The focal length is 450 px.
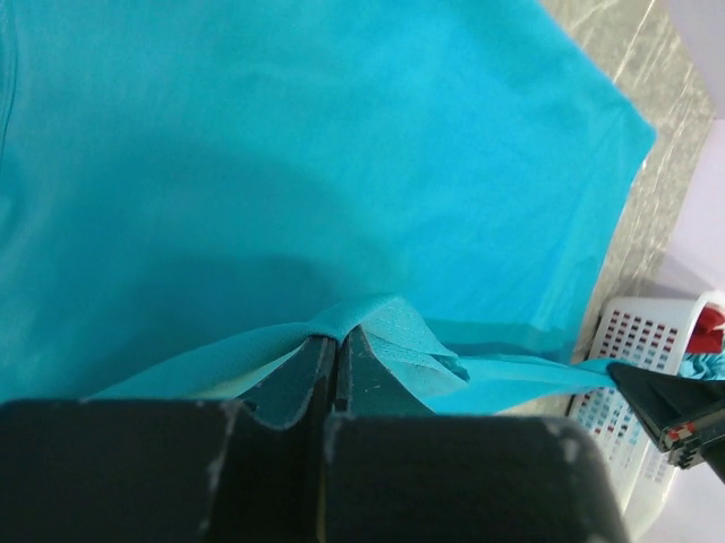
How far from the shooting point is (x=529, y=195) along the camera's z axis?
38.9cm

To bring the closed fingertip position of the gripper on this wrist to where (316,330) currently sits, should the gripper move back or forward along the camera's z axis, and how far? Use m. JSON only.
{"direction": "back", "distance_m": 0.021}

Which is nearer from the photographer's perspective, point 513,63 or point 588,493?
point 588,493

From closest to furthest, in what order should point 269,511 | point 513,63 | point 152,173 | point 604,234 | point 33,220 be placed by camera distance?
point 269,511 → point 33,220 → point 152,173 → point 513,63 → point 604,234

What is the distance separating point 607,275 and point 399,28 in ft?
1.466

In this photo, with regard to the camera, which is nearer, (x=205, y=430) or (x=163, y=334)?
(x=205, y=430)

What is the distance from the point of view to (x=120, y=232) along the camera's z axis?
18.8 cm

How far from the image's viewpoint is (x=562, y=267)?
468 mm

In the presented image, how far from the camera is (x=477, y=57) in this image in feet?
0.982

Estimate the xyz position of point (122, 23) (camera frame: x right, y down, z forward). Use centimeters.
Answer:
(-9.2, -9.8, 17.0)

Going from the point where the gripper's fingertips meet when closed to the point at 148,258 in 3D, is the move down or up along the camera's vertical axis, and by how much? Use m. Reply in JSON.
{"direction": "up", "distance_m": 0.025}

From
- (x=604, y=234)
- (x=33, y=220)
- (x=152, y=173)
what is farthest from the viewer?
(x=604, y=234)

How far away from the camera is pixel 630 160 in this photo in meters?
0.497

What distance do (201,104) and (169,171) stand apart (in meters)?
0.033

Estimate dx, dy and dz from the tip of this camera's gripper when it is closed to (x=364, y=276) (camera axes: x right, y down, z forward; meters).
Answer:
(0.008, -0.016, 0.138)

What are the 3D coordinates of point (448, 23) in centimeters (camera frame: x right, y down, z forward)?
(5.4, -15.7, 27.4)

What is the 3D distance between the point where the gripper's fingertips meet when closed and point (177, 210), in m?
0.105

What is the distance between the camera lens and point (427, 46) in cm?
27.0

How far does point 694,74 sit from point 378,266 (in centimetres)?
55.7

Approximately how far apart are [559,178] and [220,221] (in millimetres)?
328

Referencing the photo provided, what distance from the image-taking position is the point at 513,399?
0.441 m

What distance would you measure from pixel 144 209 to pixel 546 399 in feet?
1.661

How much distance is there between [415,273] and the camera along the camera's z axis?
0.320 metres

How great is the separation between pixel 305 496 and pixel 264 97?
197mm

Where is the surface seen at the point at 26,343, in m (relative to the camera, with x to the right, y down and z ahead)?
(-0.135, 0.028, 0.177)

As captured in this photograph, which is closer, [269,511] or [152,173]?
[269,511]

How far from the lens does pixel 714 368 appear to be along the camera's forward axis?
1.882 ft
